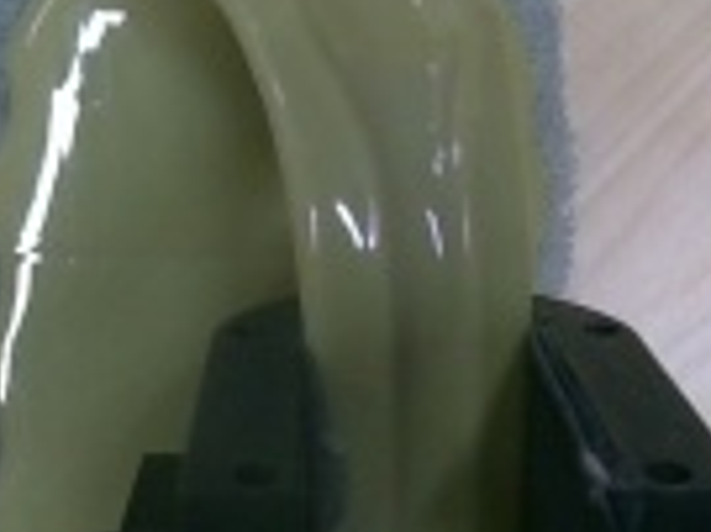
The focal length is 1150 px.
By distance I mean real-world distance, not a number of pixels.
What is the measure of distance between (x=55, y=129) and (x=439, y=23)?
0.123 feet

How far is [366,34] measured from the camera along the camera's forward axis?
98 mm

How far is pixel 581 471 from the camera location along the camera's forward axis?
0.271 ft

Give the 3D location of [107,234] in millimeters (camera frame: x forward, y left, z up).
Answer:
(112, 24, 3)

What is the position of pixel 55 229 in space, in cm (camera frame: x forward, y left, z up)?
(11.1, 3.0, 0.4)

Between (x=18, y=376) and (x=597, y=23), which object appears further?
(x=597, y=23)

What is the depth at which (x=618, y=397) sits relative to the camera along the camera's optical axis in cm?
8.9

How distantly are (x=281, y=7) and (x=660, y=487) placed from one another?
1.93 inches

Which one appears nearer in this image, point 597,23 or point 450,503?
point 450,503

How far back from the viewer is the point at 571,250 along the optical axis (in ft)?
0.547

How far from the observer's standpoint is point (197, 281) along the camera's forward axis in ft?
0.371

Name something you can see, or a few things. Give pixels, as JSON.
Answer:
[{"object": "scrubber", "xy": [244, 134]}]

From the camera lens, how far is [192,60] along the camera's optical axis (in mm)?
106

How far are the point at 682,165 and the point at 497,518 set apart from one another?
0.279 ft

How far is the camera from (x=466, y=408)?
0.323 ft

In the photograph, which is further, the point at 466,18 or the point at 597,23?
the point at 597,23

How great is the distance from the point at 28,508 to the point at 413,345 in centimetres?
4.9

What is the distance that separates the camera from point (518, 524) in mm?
104
